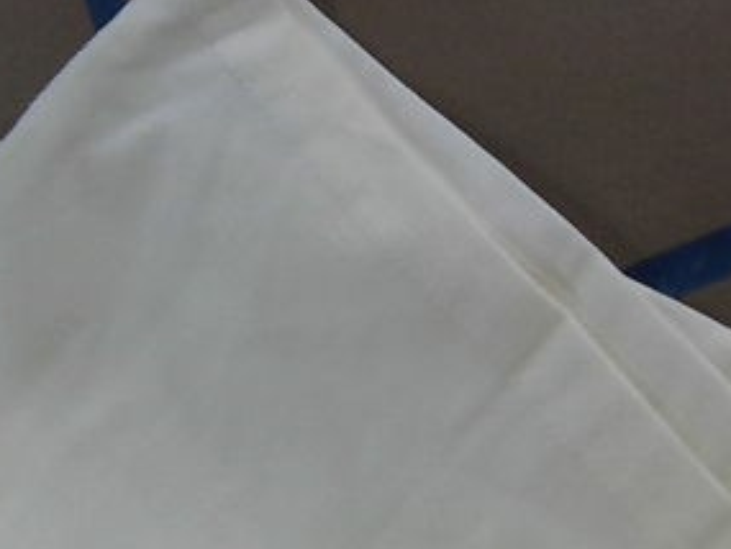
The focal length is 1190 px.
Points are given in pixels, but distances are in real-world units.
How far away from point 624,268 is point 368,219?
56 millimetres

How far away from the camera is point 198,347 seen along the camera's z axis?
0.274 m

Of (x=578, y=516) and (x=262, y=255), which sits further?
(x=262, y=255)

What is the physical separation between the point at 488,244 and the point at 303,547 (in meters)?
0.078

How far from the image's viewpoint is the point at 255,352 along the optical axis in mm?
269

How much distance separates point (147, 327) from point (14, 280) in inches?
1.40

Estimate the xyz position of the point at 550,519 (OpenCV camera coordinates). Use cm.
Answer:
(3.8, 5.1, 24.4)

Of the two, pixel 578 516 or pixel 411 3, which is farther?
pixel 411 3

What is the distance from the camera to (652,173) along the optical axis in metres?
0.250

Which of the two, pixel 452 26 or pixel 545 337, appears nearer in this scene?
pixel 545 337

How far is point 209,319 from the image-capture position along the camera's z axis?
0.273 m

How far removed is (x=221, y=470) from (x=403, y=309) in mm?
57

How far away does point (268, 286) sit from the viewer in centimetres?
26.7

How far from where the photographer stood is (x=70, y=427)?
0.286 meters

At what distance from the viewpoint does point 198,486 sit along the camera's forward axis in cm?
27.4

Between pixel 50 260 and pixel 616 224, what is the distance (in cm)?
13.2

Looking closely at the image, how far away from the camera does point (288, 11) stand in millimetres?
269

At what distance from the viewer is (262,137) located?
26.7 centimetres

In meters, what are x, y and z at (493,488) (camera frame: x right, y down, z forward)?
(0.027, 0.045, 0.249)

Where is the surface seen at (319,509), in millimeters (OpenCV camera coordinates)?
(-10, 51, 263)

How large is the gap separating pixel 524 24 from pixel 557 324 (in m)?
0.069
